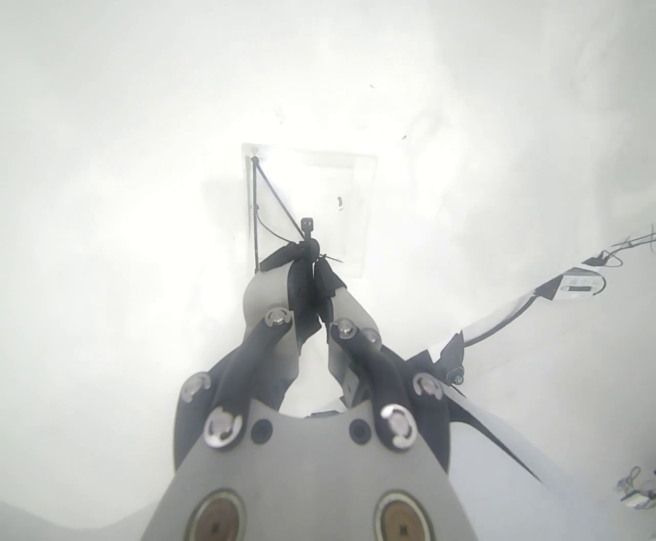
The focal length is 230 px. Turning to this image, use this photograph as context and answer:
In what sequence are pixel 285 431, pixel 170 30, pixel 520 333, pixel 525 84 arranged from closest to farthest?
pixel 285 431 → pixel 170 30 → pixel 525 84 → pixel 520 333

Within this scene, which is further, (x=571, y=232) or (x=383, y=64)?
(x=571, y=232)

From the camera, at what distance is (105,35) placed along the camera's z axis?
15.2cm

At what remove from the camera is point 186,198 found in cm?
18.9

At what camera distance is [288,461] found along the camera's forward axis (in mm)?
54

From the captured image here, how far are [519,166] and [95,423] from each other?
512 mm

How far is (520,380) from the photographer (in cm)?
138.1

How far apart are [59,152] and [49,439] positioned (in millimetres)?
295

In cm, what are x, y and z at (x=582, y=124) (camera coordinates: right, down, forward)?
(25.8, -13.9, 22.1)

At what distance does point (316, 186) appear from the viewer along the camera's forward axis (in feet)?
0.660

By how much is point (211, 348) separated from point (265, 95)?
234 millimetres

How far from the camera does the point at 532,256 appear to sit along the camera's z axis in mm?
263

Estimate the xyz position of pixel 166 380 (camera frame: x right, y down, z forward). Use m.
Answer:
(-0.157, 0.118, 0.240)

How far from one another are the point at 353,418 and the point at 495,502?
0.264 meters

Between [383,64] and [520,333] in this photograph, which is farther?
[520,333]

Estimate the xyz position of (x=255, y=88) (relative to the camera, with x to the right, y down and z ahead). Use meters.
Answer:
(-0.045, -0.136, 0.173)

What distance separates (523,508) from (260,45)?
42.9 cm

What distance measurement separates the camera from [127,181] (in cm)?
17.9

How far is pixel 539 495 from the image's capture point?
0.671 ft

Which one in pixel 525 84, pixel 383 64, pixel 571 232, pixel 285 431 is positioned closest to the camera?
pixel 285 431

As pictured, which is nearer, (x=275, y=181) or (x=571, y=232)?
(x=275, y=181)

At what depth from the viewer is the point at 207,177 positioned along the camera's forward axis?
0.186 metres
